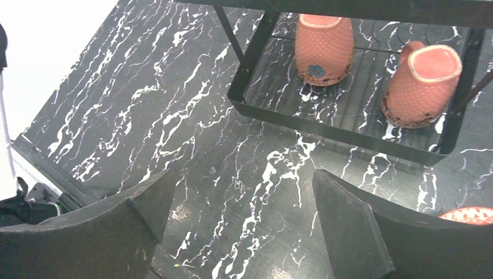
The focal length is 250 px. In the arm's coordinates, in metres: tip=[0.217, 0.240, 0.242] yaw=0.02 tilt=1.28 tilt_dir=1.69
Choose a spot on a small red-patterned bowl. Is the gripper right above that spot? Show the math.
Small red-patterned bowl: pixel (470, 215)
Spot straight below the gripper: (291, 214)
Error right in the picture ≈ 0.188 m
Error up in the picture ≈ -0.016 m
Picture right, in the arm's axes = (cos(yaw), sin(yaw)) = (cos(0.02), sin(0.02)) = (1.000, 0.020)
Picture up, in the arm's axes = (-sin(yaw), cos(yaw)) = (-0.020, 1.000)
Move = error right × picture right + error up × picture up = 0.188 × (1.000, 0.020) + (-0.016) × (-0.020, 1.000) = (0.188, -0.012) m
New position = tip + move = (0.217, 0.240) + (0.188, -0.012) = (0.405, 0.228) m
Distance to move = √(0.188² + (-0.012)²) = 0.188 m
Lined up (within 0.02 m)? 0.188 ≥ 0.02, so no
